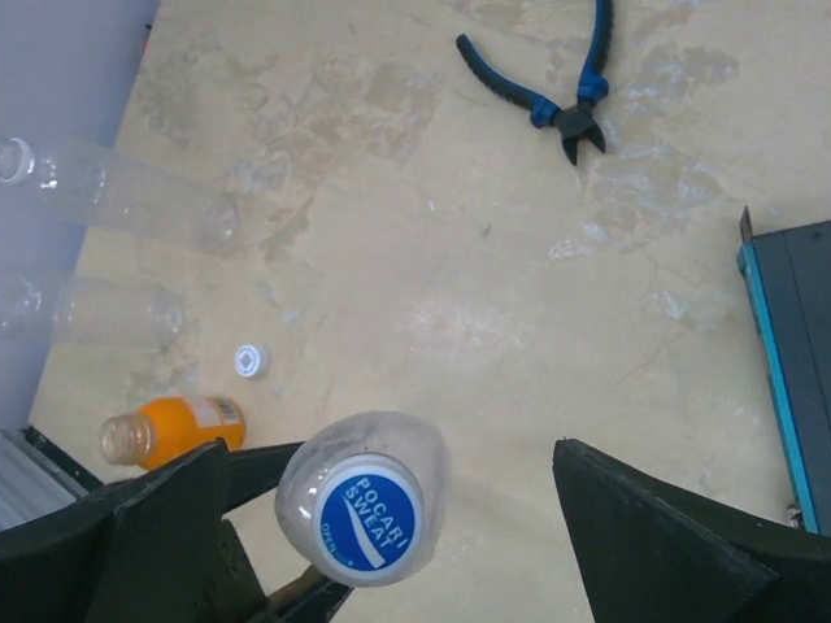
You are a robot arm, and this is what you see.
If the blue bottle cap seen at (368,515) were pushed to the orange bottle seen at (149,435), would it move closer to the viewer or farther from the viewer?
farther
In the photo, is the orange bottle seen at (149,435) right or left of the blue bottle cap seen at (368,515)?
left
